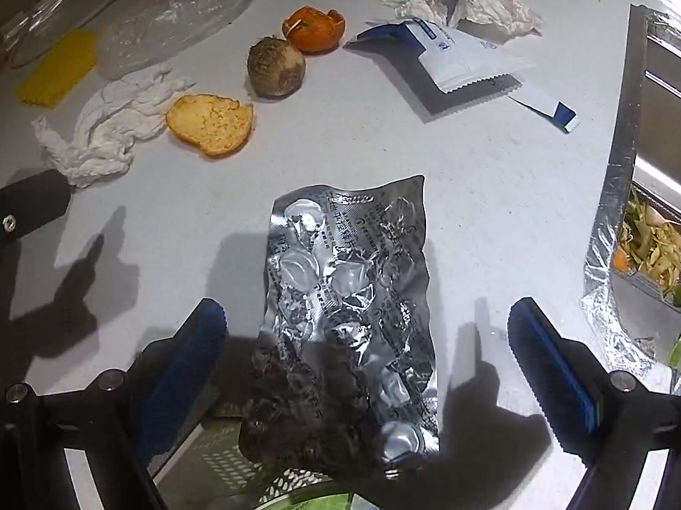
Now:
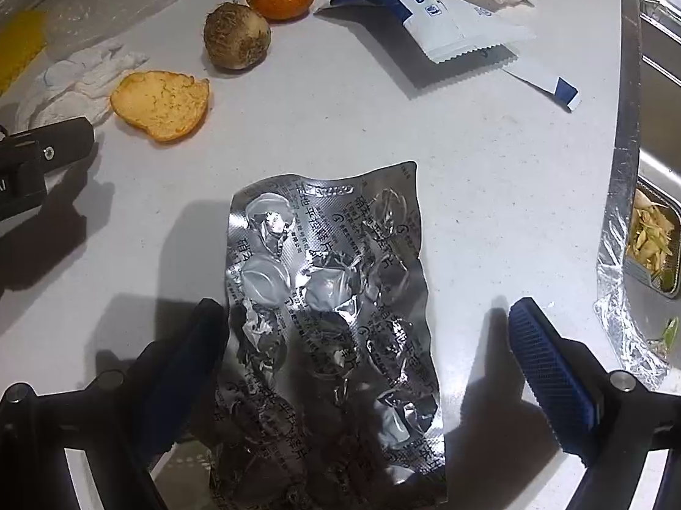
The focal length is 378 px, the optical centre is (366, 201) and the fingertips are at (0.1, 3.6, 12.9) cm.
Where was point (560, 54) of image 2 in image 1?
[563, 80]
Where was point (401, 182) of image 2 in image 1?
[411, 192]
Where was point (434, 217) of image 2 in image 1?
[440, 222]
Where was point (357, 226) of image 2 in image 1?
[376, 227]
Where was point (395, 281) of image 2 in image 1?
[403, 270]
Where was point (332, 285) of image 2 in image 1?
[353, 275]
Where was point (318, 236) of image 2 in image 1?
[343, 235]
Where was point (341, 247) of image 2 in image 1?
[361, 244]
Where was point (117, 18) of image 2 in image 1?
[166, 44]
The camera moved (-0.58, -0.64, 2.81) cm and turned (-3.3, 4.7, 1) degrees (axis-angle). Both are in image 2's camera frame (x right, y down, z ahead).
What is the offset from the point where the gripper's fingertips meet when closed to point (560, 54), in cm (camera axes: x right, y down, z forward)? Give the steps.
Same point in image 1: (563, 80)
Lens distortion: noticeable, but triangulation still works here
With the camera's turn undone = (563, 80) rotated by (3.3, -4.7, -1) degrees = (526, 58)
Shift in x = 526 − 560 = -34 px
Pixels from centre = 526 − 366 = 160 px
Depth = (focal length × move right − pixels from centre × move ahead) ÷ shift = (378 × (-0.58) − 160 × 2.81) ÷ (-34) = (-219.24 − 449.6) ÷ (-34) = -668.84 ÷ (-34) = 19.7 cm
Right of the camera ≈ 11.9 cm
Down from the camera ≈ -9.0 cm
From the fingertips = (right, down, depth) − fingertips = (11.9, -9.0, 19.7) − (0.1, 3.6, 12.9) = (11.8, -12.6, 6.8) cm
Between the fingers? no
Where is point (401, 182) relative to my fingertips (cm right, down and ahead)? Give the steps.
Same point in image 1: (411, 192)
Lens distortion: small
With the camera's turn undone = (411, 192) rotated by (3.3, -4.7, -1) degrees = (380, 170)
Shift in x = 380 − 401 = -21 px
Pixels from centre = 380 − 366 = 14 px
Depth = (focal length × move right − pixels from centre × move ahead) ÷ shift = (378 × (-0.58) − 14 × 2.81) ÷ (-21) = (-219.24 − 39.34) ÷ (-21) = -258.58 ÷ (-21) = 12.3 cm
Right of the camera = (x − centre x) × depth ÷ focal length = (401 − 366) × 12.3 ÷ 378 = 1.1 cm
Down from the camera = (y − centre y) × depth ÷ focal length = (182 − 201) × 12.3 ÷ 378 = -0.6 cm
From the fingertips = (right, down, depth) − fingertips = (1.1, -0.6, 12.3) − (0.1, 3.6, 12.9) = (1.0, -4.2, -0.6) cm
Between the fingers? no
